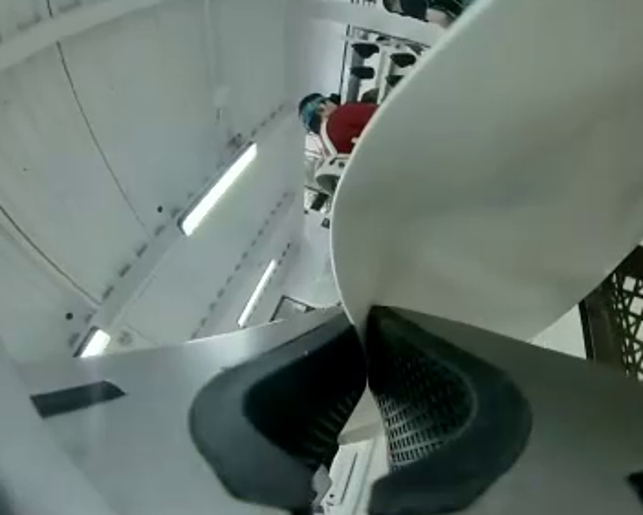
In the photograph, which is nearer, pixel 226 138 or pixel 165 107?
pixel 165 107

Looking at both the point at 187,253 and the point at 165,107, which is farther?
the point at 187,253

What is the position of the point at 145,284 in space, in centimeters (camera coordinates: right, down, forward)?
(-160.3, 31.7, 247.6)

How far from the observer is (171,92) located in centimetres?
196.2

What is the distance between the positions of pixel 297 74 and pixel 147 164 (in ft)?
8.195

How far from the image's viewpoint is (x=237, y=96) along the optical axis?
276.9 centimetres

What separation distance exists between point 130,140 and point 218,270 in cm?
259.1

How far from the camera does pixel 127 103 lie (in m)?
1.653

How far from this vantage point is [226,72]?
2402 millimetres

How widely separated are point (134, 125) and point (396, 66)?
249.1 centimetres

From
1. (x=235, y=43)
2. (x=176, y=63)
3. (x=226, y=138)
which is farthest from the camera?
(x=226, y=138)

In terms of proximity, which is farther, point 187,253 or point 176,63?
point 187,253

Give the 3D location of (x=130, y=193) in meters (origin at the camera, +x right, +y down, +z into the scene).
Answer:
(-1.613, -0.441, 2.126)

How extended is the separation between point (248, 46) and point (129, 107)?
155.0cm

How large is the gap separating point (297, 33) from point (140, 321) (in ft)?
12.813

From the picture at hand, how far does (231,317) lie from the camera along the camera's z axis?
193.01 inches

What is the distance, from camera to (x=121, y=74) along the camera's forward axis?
147.5 cm

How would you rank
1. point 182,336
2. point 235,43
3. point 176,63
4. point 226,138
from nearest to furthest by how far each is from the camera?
1. point 176,63
2. point 235,43
3. point 226,138
4. point 182,336

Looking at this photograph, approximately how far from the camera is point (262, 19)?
2.375 m

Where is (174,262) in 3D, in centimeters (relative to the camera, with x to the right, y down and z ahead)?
(-166.1, 12.1, 312.8)

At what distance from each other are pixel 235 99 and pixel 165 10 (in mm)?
1371

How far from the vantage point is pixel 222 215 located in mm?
3707

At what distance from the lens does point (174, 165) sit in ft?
8.078
